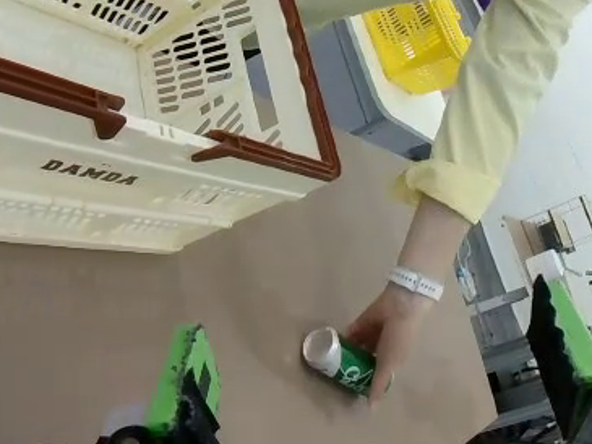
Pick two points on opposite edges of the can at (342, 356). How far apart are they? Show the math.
Physical size ≈ 4.7 cm
Edges: (329, 377), (350, 344)
Size in pixels = √((350 - 329)² + (377 - 344)²) = 39 px
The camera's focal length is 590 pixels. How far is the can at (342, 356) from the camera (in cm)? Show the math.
Distance from the camera = focal length · physical size / size in pixels = 590 · 4.7 / 39 = 71.1 cm
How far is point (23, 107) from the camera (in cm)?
25.1
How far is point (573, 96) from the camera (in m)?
4.375
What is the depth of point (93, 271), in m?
0.472
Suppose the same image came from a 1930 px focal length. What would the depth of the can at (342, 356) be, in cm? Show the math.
Distance from the camera = focal length · physical size / size in pixels = 1930 · 4.7 / 39 = 232.6 cm
